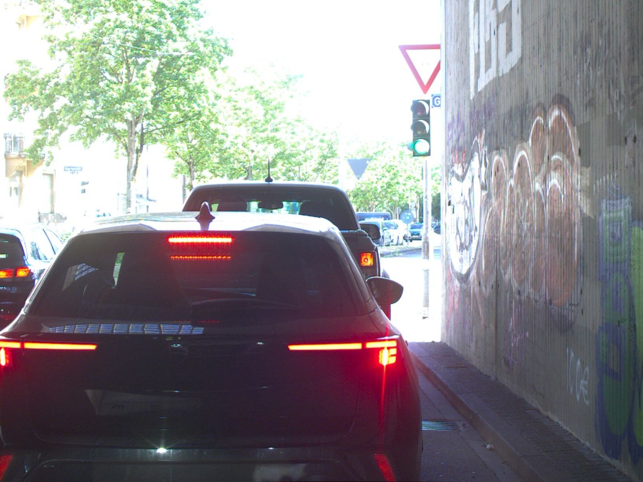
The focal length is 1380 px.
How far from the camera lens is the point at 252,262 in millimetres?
5393

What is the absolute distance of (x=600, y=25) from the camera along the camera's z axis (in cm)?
831

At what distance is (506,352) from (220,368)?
7312 mm

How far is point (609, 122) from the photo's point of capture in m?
8.20

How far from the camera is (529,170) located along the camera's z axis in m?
10.8

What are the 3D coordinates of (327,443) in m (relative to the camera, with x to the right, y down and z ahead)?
(0.02, 0.73, 5.01)

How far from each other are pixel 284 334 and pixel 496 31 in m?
8.03

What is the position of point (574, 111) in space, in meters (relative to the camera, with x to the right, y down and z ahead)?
(1.67, -0.85, 9.09)

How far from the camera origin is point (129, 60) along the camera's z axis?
56.7m

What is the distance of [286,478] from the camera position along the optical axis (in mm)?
4963

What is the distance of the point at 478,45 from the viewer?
44.9ft

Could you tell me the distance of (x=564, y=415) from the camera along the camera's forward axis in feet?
31.0

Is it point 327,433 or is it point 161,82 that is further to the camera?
point 161,82

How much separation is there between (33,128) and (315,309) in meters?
60.4

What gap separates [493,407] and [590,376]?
1.99 metres

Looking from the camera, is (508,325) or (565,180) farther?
(508,325)

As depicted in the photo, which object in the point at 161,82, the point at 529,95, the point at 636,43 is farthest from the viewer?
the point at 161,82

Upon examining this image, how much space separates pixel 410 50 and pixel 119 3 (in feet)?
124

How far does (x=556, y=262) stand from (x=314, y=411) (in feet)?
16.4

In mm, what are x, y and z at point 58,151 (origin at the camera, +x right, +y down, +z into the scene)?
(-12770, -4339, 66912)

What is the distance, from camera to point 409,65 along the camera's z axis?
1965 cm

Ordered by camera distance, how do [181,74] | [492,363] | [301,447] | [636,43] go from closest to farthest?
[301,447] < [636,43] < [492,363] < [181,74]

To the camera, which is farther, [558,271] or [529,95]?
[529,95]
